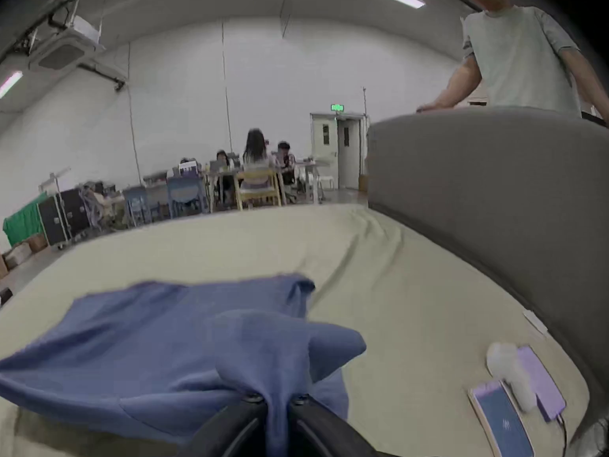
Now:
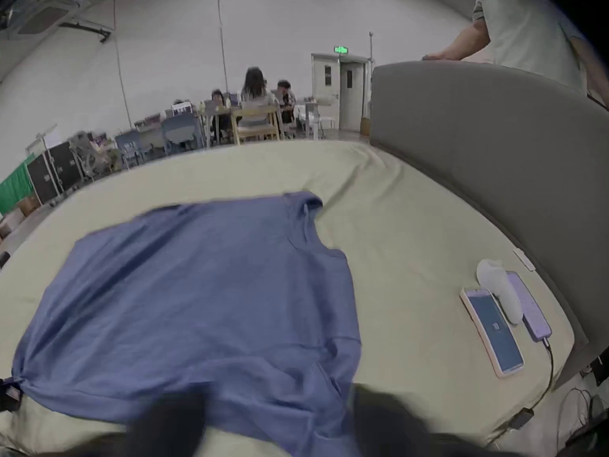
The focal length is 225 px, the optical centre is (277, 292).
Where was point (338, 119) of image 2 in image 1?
[336, 178]
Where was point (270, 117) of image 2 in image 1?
[272, 179]
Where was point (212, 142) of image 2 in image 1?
[216, 202]
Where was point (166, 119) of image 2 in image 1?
[172, 178]
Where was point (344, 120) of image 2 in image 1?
[342, 178]
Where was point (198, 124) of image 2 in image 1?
[203, 185]
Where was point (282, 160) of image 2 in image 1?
[280, 231]
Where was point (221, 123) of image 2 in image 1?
[225, 184]
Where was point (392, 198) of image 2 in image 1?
[393, 273]
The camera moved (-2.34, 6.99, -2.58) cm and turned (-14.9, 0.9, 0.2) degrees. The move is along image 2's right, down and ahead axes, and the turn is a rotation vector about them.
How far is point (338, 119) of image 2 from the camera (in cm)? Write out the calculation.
Same point in image 1: (336, 178)
Lens distortion: too large to triangulate
Depth ≈ 463.0 cm
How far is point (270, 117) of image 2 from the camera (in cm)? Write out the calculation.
Same point in image 1: (272, 179)
Lens distortion: too large to triangulate
Depth ≈ 227.0 cm
